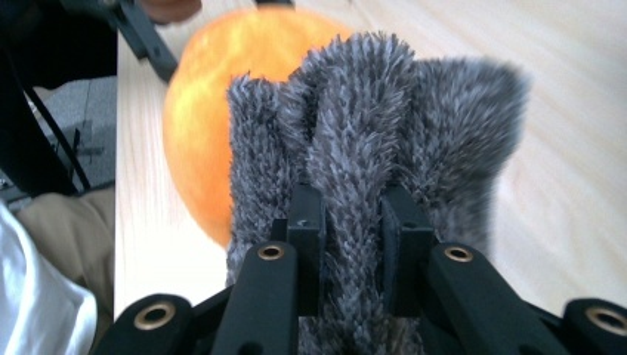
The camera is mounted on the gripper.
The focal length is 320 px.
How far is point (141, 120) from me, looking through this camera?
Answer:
Looks like 27.1 centimetres.
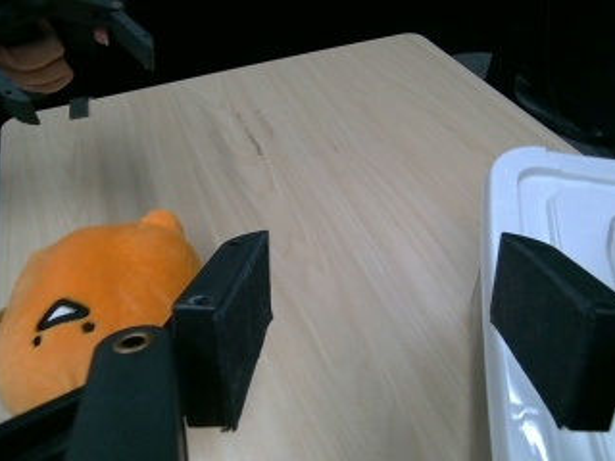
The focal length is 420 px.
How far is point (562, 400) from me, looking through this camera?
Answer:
Looks like 7.1 centimetres.
